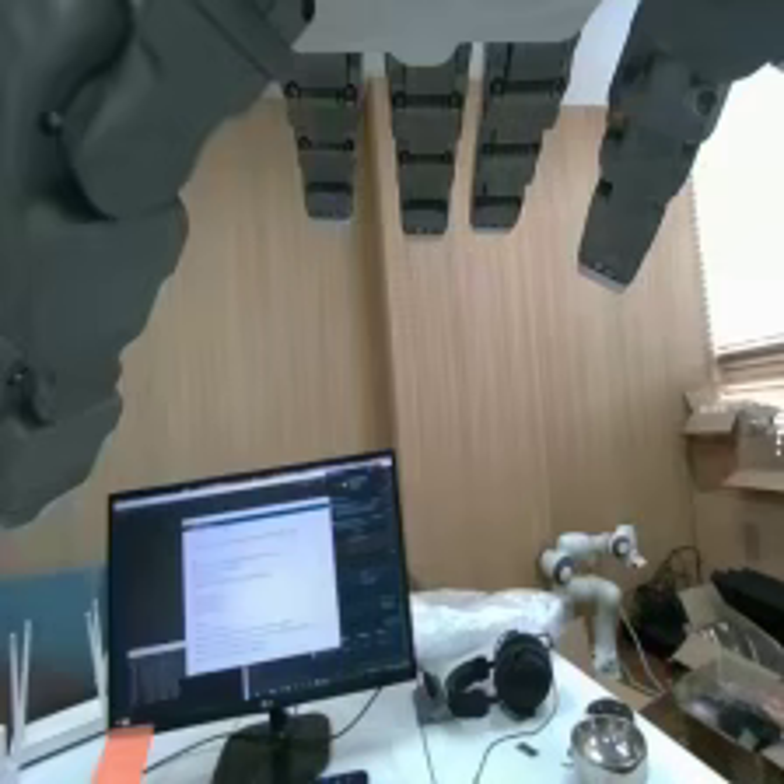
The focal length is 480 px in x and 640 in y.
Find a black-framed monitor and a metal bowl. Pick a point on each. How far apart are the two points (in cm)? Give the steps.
Black-framed monitor: at (267, 593), depth ≈ 88.2 cm
Metal bowl: at (607, 750), depth ≈ 72.0 cm
Gap across the image ≈ 57.2 cm
Depth gap = 88.2 - 72.0 = 16.2 cm
Straight-line distance = √(gap across the image² + depth gap²) = √(57.2² + 16.2²) = 59.4 cm
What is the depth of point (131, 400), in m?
2.329
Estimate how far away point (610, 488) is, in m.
2.926
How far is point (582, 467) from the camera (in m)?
2.880
